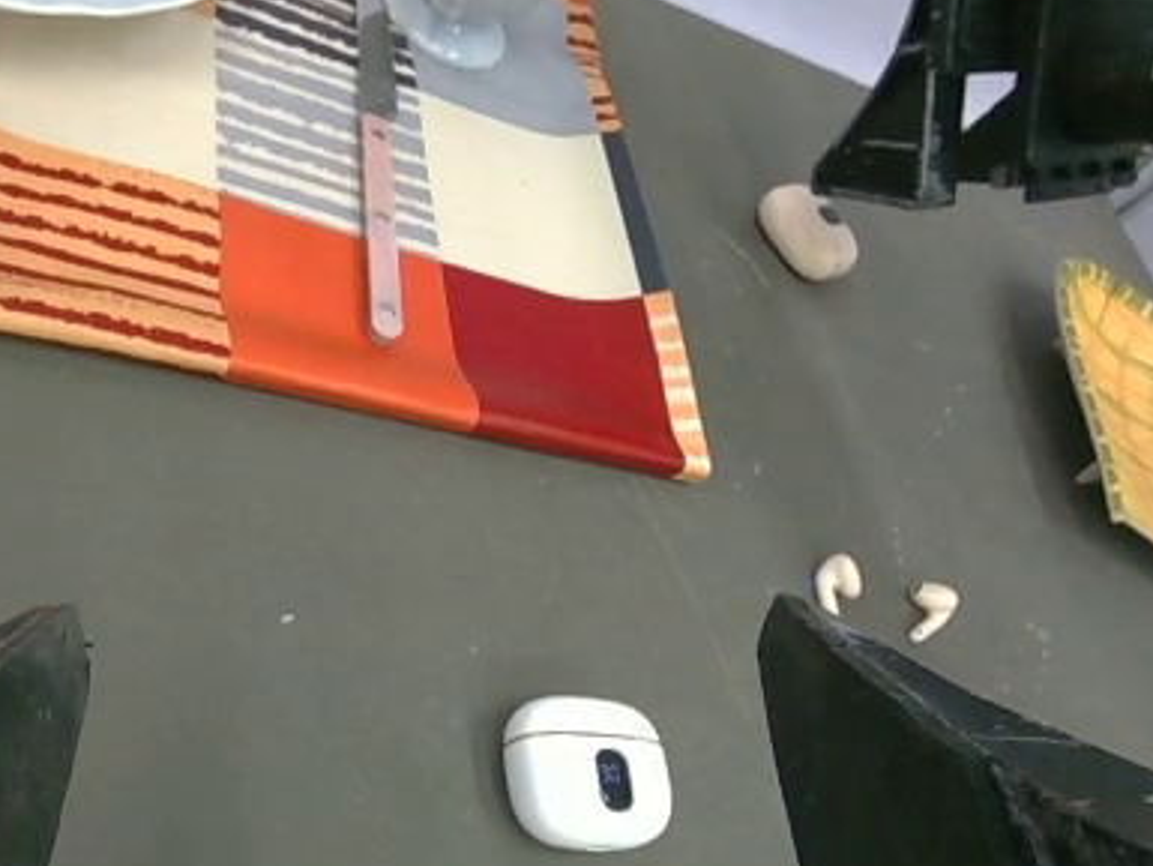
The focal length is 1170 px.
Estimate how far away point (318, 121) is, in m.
0.466
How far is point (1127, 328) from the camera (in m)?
0.704
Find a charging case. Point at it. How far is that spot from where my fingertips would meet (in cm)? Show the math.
Where the fingertips would meet: pixel (418, 632), depth ≈ 14.9 cm
Charging case: pixel (585, 765), depth ≈ 34.2 cm
Ahead = object depth - fingertip depth = 34.2 - 14.9 = 19.3 cm
Right of the fingertips ≈ 5.0 cm
Down from the fingertips ≈ 6.4 cm
Distance = √(ahead² + right² + down²) = √(19.3² + 5.0² + 6.4²) = 20.9 cm
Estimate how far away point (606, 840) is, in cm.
33.7
